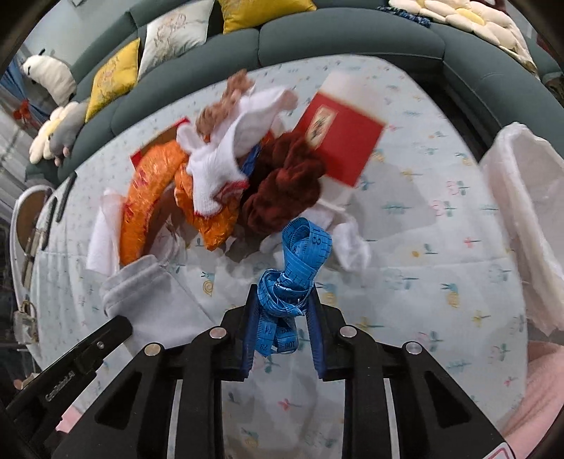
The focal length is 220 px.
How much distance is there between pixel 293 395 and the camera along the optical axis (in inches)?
4.92

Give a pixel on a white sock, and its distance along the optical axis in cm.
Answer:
(219,170), 11.4 cm

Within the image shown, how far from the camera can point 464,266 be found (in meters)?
0.13

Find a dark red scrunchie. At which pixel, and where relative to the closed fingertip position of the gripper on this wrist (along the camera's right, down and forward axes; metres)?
(282, 191), offset (-0.002, -0.061, -0.014)

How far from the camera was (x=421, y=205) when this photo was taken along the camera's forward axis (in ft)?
0.50

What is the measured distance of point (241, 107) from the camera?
0.15 metres

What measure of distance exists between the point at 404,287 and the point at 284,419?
13.0 centimetres

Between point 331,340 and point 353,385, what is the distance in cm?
2.4

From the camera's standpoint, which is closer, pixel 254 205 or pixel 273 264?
pixel 254 205

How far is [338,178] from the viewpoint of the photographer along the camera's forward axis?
134 mm

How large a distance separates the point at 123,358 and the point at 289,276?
215 millimetres

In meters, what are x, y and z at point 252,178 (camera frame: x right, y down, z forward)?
(-0.020, -0.038, 0.138)

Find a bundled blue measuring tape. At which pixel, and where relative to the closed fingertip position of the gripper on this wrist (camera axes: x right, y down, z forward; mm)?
[296, 268], offset (5, -21, -25)

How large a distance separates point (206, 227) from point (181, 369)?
12.7 centimetres

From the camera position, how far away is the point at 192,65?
0.56 meters

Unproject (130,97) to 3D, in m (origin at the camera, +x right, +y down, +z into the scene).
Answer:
(-0.676, -0.619, 0.642)

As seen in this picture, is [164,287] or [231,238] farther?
[231,238]

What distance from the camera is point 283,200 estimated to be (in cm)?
11.6

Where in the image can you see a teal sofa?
(353, 39)

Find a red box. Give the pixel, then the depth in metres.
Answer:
(342, 138), 0.122 metres

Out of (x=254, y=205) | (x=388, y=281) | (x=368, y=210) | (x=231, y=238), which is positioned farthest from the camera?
(x=231, y=238)

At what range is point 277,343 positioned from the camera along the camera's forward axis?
0.11 meters

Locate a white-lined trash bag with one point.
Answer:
(529, 219)
